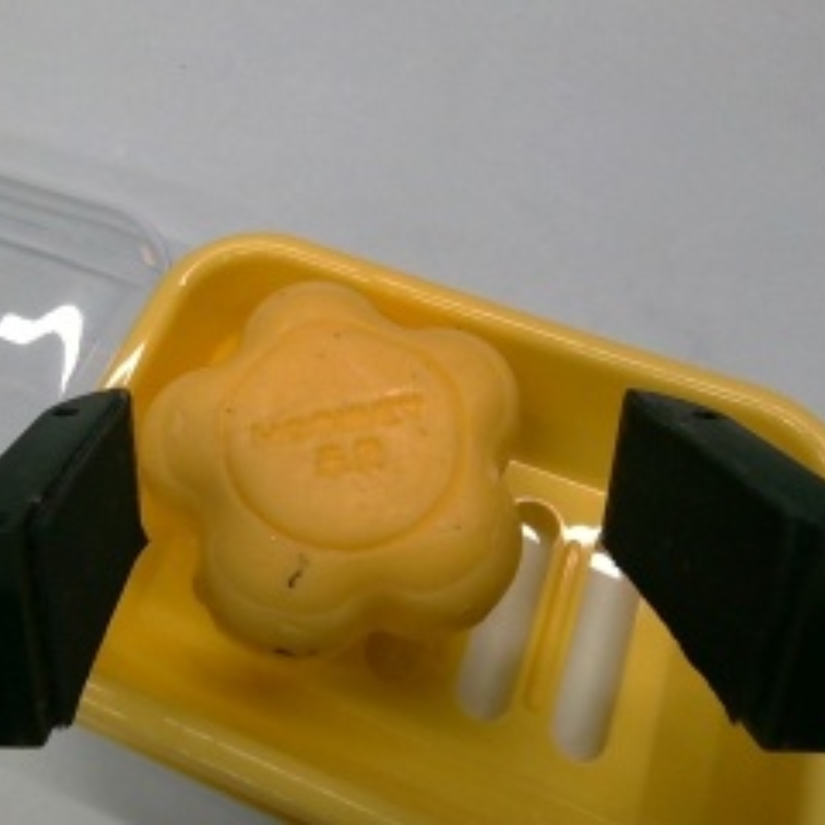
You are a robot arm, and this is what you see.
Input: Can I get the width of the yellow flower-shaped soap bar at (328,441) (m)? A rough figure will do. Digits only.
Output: 0.06
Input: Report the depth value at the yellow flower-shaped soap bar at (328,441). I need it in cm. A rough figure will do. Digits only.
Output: 11
